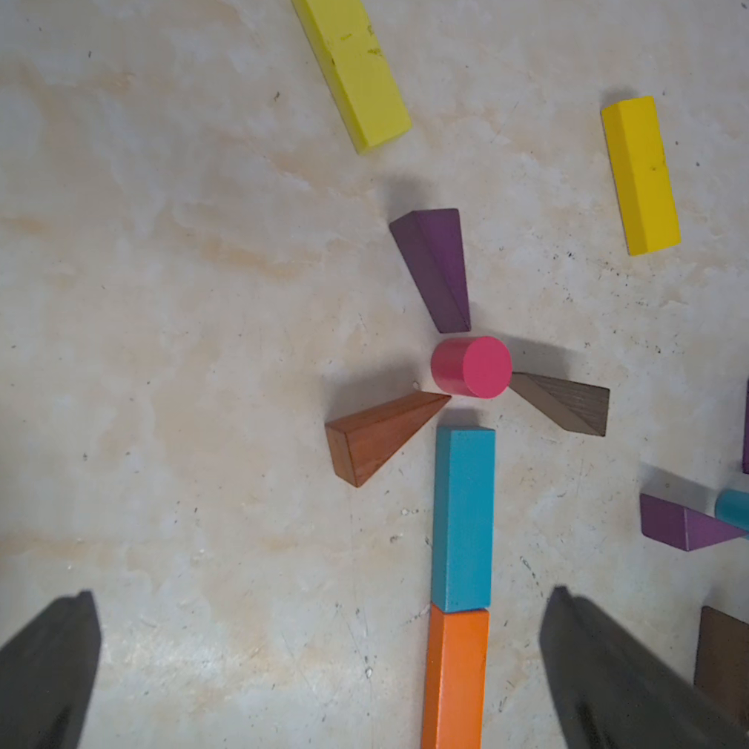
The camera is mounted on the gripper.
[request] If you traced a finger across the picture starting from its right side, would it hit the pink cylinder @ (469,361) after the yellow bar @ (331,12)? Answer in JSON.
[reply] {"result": "no"}
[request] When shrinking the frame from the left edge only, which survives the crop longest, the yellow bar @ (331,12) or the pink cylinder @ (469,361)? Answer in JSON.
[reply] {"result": "the pink cylinder"}
